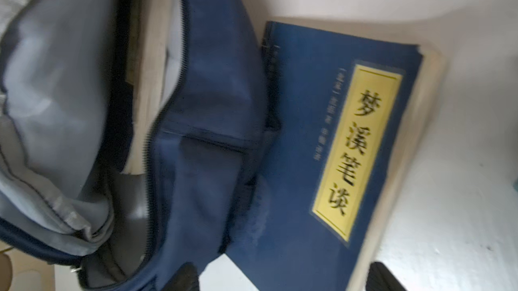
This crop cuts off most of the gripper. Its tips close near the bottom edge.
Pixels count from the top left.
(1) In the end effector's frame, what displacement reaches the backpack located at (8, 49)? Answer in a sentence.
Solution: For the jaws to reach the backpack located at (8, 49), they need to travel 16.1 cm left, 5.5 cm up and 9.8 cm forward.
